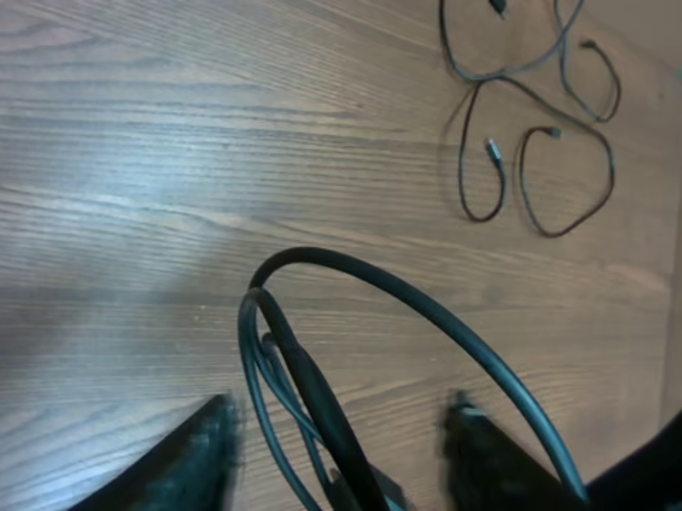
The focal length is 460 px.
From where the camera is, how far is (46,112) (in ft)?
1.10

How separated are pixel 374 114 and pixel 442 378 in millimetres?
321

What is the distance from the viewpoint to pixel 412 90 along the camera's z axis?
20.29 inches

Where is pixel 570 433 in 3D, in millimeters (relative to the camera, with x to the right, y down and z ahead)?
(361, 281, 716)

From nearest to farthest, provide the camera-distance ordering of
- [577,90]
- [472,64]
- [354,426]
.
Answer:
[354,426] < [472,64] < [577,90]

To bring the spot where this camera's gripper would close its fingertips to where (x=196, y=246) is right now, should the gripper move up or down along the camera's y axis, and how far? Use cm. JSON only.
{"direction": "up", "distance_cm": 4.2}

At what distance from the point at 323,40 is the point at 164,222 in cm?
23.5

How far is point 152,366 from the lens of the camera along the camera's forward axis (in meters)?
0.38

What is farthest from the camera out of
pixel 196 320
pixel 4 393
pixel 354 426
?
pixel 354 426

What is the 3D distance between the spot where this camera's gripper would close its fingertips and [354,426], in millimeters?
427

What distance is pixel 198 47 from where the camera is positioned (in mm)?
390

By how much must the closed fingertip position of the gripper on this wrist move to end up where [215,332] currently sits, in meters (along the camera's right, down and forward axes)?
(-0.111, 0.035, 0.314)

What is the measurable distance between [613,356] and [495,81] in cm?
51.2

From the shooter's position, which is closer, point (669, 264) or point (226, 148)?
point (226, 148)

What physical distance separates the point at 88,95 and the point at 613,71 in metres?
0.76

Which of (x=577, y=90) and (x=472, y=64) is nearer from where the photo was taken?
(x=472, y=64)

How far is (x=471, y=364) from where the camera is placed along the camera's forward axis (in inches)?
23.07

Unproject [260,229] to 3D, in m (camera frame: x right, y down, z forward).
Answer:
(-0.074, -0.024, 0.426)

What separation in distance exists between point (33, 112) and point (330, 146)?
0.25 metres

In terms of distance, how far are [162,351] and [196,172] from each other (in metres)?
0.15

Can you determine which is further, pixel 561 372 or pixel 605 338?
pixel 605 338

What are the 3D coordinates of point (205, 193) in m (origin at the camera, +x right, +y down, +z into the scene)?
(-0.117, -0.053, 0.399)

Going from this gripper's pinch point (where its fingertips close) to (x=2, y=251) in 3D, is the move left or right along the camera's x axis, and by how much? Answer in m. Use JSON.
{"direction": "left", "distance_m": 0.239}

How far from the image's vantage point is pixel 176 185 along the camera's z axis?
386 millimetres

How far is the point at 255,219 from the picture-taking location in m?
0.42

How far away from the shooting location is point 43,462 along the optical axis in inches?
13.53

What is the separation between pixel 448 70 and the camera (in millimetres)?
542
